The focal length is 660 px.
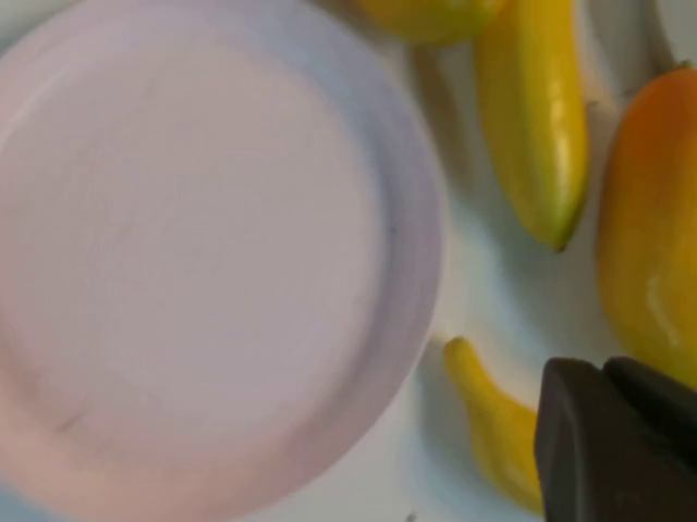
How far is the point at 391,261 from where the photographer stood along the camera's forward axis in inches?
10.65

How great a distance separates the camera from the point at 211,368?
0.835 ft

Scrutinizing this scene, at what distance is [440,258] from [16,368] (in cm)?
16.6

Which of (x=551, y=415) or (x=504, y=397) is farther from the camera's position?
(x=504, y=397)

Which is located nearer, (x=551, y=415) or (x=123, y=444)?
(x=551, y=415)

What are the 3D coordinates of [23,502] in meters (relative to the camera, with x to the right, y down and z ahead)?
(-0.114, 0.083, 0.236)

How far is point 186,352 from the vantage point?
25.3cm

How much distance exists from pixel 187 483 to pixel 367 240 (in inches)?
4.56

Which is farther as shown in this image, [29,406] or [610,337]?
[610,337]

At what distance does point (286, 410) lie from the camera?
0.849 ft

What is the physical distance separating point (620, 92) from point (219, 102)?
0.17 metres

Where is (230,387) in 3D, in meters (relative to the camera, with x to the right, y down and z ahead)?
(-0.044, 0.046, 0.255)

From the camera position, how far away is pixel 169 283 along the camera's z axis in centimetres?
25.4

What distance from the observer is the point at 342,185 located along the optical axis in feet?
0.88

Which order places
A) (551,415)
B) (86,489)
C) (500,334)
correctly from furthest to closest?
(500,334)
(86,489)
(551,415)

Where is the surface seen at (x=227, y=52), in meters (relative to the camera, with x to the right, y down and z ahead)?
(-0.047, -0.087, 0.264)

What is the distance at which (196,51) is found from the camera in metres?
0.26

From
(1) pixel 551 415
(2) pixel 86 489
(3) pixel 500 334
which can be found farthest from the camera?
(3) pixel 500 334

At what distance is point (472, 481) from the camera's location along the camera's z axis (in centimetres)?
27.0

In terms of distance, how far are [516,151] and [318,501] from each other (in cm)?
15.9

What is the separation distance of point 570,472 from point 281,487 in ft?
0.57

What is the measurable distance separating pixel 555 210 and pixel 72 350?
0.19 m

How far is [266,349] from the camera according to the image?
0.26 meters
